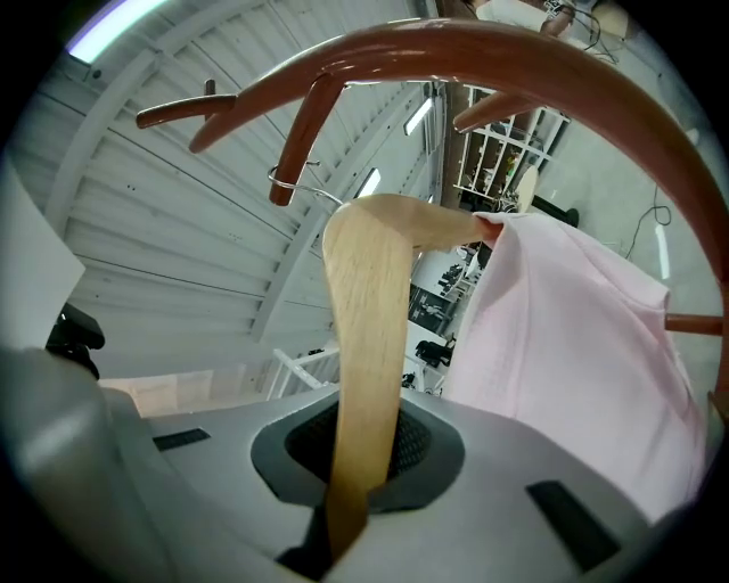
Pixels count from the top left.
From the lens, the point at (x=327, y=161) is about 1.69 metres away.
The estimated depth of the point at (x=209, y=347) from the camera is 1.26 metres.
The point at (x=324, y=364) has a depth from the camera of 1.42 metres.
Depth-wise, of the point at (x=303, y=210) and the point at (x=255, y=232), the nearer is the point at (x=255, y=232).
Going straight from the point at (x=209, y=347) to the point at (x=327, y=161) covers 2.33 metres.
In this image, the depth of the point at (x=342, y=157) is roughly 1.84 metres.
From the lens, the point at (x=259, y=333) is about 1.83 metres away.
